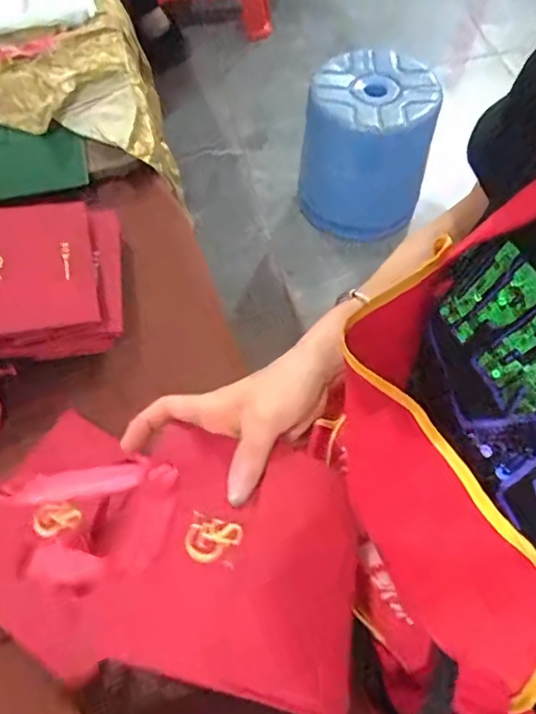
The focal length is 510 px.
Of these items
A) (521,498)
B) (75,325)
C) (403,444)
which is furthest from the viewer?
(75,325)

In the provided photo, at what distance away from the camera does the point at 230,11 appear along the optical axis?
1.60 meters

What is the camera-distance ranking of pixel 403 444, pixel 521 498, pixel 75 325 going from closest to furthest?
pixel 521 498 < pixel 403 444 < pixel 75 325

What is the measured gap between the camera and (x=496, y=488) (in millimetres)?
216

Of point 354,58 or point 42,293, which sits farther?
point 354,58

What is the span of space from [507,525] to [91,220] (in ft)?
1.40

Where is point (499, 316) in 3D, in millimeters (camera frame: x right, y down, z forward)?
(104, -18, 229)

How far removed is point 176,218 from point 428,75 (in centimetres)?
68.3

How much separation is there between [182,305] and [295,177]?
71.5cm

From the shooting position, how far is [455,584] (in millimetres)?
248

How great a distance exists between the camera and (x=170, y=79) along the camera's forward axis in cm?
155.9

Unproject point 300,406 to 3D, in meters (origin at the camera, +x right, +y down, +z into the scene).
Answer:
(0.021, 0.032, 0.329)

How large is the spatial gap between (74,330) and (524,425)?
1.119ft

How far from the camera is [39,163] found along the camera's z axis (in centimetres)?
59.1

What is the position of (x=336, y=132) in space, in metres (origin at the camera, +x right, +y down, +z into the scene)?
(0.139, -0.457, 1.029)

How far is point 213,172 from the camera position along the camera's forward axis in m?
1.28

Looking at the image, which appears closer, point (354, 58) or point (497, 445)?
point (497, 445)

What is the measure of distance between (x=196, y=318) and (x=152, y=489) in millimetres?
489

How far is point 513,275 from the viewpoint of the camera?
22.6cm

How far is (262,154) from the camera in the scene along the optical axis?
133.5cm

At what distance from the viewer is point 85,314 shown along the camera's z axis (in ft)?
1.37

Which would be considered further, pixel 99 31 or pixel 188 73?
pixel 188 73

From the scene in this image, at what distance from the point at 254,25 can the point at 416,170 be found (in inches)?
39.16
